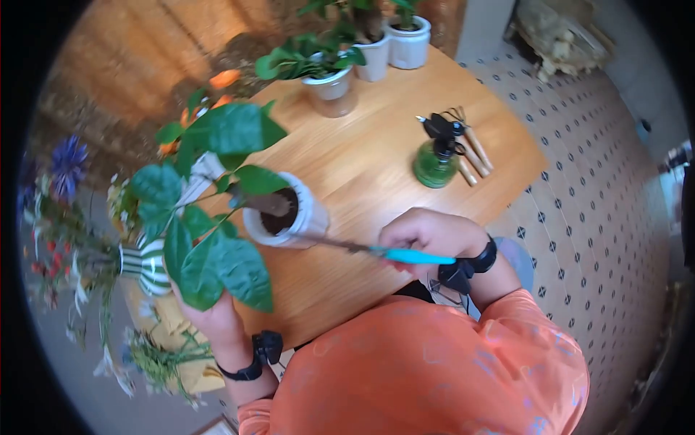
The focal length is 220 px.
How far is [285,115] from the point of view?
1.553 feet

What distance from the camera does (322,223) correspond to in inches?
15.54

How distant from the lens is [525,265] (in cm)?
57.9

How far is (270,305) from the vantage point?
14.8cm

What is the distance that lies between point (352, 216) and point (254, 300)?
263 millimetres

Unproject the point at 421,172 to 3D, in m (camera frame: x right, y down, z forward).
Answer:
(0.105, -0.071, 0.359)

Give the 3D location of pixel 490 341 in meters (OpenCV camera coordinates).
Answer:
(0.130, 0.125, 0.166)

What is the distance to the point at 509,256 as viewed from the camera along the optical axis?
1.932ft

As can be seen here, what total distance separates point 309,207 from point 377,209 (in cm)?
13.2

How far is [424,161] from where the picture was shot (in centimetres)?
35.1

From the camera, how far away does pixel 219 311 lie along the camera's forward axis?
0.514 feet

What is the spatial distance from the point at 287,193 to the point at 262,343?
0.219 m

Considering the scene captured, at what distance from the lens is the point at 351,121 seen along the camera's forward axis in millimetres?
442

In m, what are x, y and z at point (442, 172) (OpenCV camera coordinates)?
(0.137, -0.069, 0.342)

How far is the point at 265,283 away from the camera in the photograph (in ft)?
0.487
